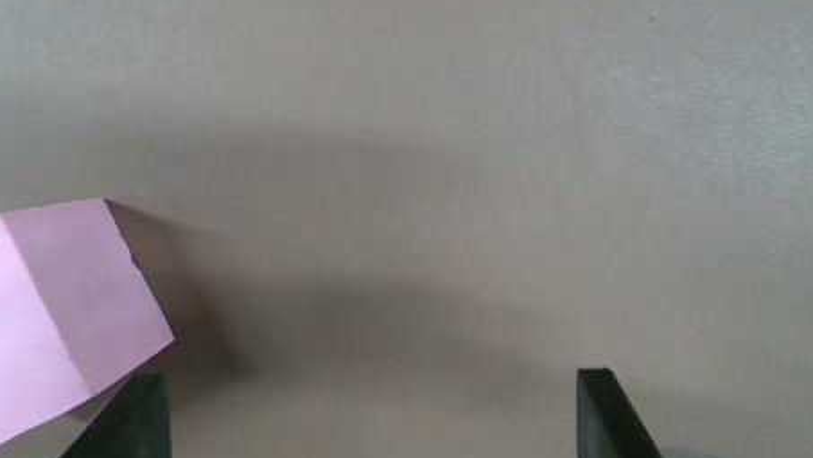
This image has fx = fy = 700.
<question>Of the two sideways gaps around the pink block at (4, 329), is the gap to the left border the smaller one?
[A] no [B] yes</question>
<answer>[B]</answer>
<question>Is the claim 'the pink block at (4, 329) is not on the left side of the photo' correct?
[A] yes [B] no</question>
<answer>[B]</answer>
